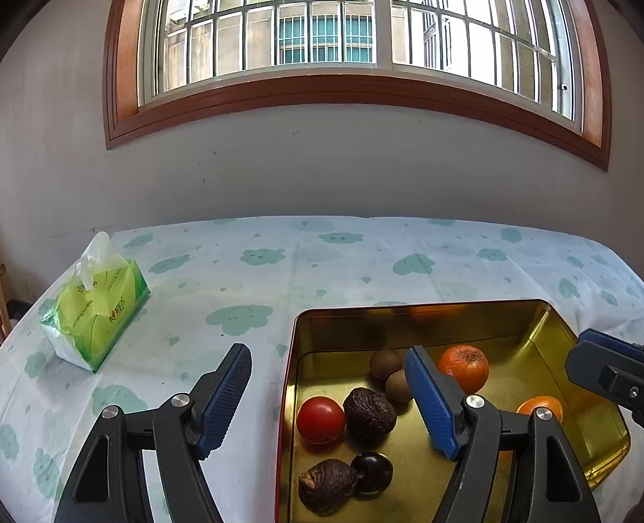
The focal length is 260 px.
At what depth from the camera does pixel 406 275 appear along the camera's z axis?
0.313 meters

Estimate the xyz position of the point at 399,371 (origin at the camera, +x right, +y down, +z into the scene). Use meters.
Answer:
(0.055, 0.077, 0.167)

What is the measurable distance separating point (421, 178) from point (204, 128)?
0.510 metres

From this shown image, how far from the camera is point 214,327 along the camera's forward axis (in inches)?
9.37

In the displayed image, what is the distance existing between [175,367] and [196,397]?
0.519 feet

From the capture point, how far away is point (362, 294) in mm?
282

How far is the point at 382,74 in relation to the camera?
0.496 metres

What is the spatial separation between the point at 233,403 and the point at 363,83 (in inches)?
22.34

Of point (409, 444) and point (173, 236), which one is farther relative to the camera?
point (173, 236)

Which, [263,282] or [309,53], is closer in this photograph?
[263,282]

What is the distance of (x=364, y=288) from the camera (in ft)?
0.958

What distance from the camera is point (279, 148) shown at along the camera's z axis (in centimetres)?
53.3

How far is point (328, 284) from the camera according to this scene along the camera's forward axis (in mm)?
299

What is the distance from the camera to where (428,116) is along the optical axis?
47.2 cm

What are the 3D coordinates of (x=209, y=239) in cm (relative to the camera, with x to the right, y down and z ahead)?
(-18.9, -3.8, 41.1)

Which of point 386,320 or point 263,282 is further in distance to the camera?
point 263,282

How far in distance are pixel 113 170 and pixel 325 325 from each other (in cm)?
78.3

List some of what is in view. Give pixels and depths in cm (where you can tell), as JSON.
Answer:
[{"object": "glossy dark plum", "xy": [373, 472], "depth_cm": 10.5}, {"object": "cloud-printed pale tablecloth", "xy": [326, 263], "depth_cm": 33.9}, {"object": "red tomato", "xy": [320, 419], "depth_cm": 13.3}, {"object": "green tissue pack", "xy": [96, 307]}]
